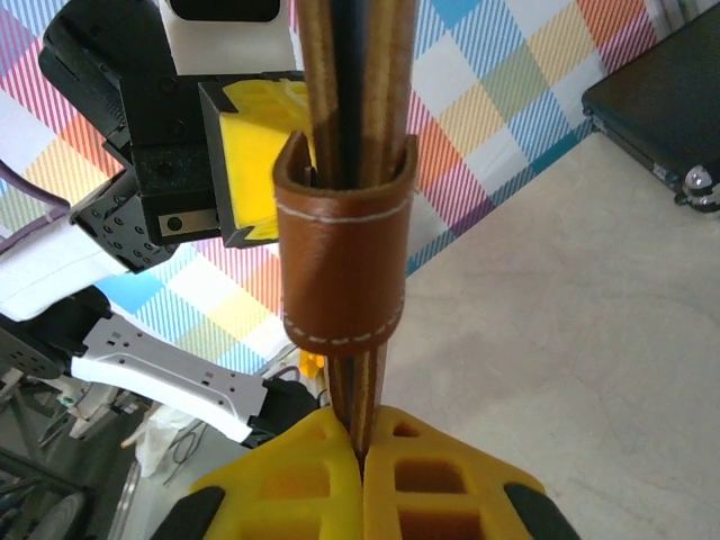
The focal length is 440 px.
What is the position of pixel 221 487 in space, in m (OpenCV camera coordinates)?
(-0.019, 0.031, 0.063)

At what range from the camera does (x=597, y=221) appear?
554 mm

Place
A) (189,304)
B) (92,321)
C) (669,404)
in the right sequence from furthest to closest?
(189,304)
(92,321)
(669,404)

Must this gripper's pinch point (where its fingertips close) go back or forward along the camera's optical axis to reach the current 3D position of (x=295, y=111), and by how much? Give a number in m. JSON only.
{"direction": "forward", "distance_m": 0.042}

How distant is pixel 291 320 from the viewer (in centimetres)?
6.6

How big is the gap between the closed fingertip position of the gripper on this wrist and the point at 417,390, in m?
0.495

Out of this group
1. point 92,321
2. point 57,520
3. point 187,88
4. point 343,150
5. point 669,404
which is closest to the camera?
point 343,150

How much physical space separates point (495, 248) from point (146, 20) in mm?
541

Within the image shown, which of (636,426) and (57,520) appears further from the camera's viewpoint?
(57,520)

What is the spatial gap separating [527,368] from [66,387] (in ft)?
4.165

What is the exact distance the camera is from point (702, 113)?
471mm

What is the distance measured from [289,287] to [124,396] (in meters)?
1.429

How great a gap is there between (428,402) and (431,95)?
0.460 meters

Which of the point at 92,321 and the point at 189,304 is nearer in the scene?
the point at 92,321

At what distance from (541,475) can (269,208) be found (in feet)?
1.275

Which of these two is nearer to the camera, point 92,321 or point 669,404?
point 669,404

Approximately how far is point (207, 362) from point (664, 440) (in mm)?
436

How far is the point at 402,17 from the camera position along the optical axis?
0.155ft

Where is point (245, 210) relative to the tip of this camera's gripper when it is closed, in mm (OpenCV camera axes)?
(-34, -53, 38)

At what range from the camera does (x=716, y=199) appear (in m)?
0.428

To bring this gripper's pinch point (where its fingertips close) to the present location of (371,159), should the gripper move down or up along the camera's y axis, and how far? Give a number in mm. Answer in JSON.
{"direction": "up", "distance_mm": 49}

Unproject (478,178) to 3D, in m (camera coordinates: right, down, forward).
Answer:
(0.215, -0.162, 0.766)

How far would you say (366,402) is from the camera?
7.5 cm

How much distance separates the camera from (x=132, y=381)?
453 millimetres

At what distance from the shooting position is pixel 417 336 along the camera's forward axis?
0.636 meters

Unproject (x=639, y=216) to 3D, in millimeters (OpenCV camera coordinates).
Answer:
(335, -65, 515)

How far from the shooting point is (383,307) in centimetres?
6.5
